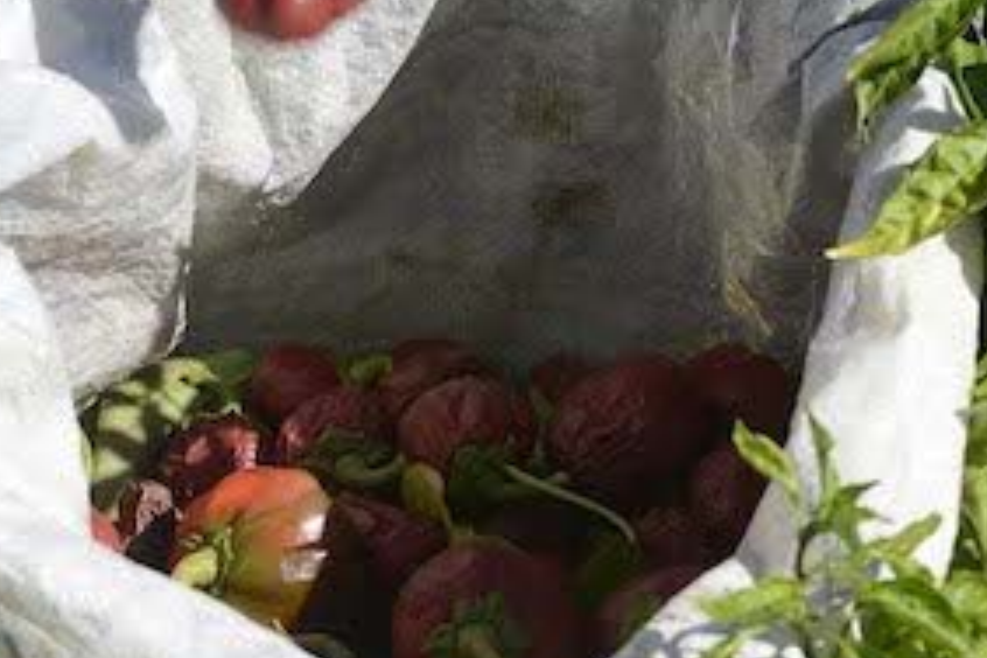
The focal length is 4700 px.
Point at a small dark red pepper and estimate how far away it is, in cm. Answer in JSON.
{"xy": [484, 621], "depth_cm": 165.3}
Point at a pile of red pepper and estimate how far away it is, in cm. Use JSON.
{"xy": [435, 502], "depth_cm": 176.7}
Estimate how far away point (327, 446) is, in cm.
179.9
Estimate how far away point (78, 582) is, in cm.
146.2
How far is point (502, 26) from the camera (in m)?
1.841
